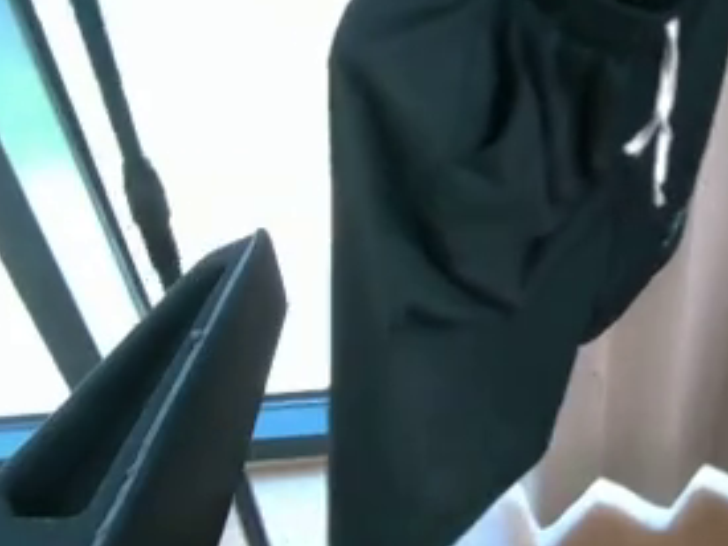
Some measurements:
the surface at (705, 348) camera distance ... 113.8 cm
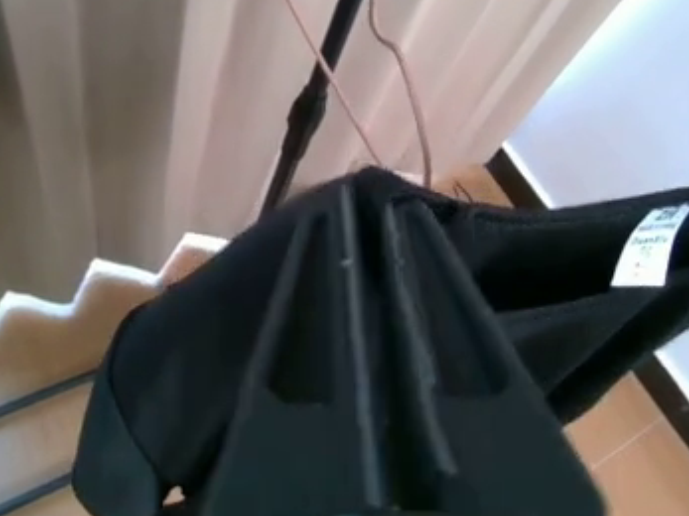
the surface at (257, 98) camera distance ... 109.0 cm
